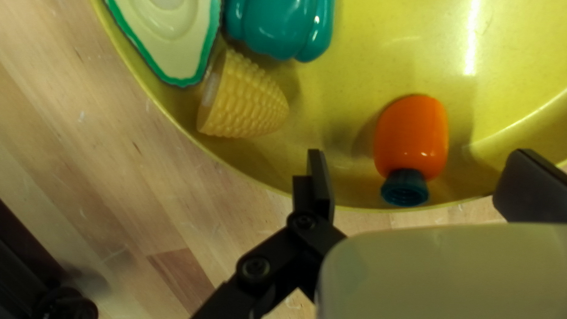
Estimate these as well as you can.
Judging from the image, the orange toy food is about 0.054 m long.
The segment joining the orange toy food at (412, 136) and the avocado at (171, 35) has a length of 0.114 m.
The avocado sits 0.126 m from the camera.
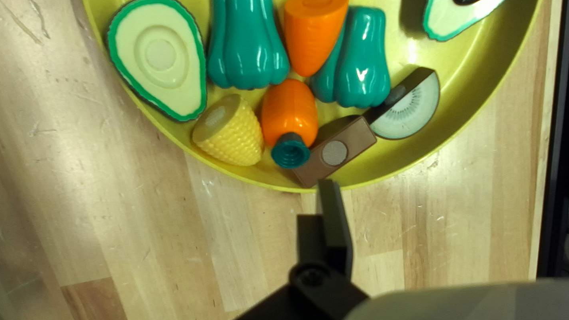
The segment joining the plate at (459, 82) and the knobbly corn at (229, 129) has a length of 0.153 m.
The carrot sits 0.220 m from the camera.
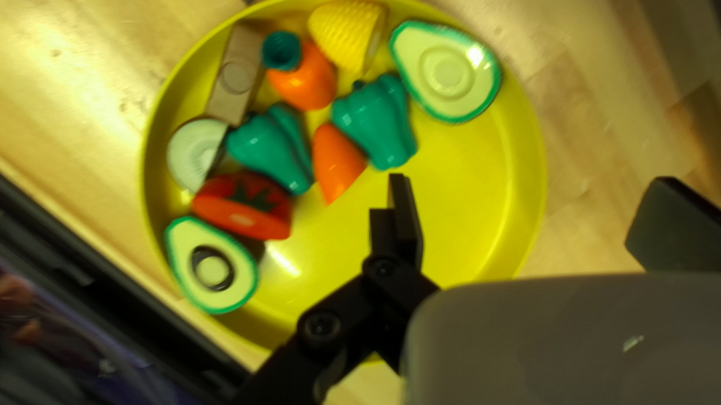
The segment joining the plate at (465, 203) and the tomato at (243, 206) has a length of 0.149 m.
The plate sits 0.277 m from the camera.
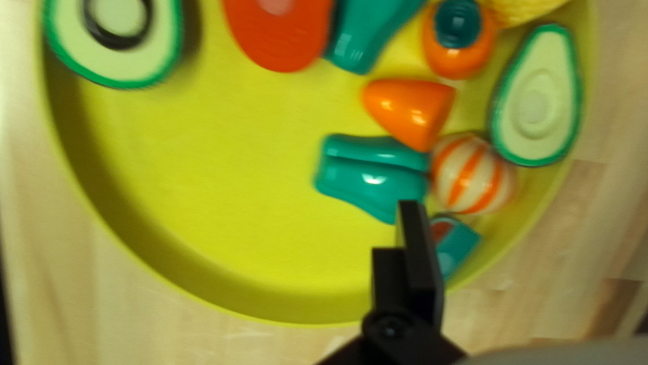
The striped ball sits 0.269 m from the camera.
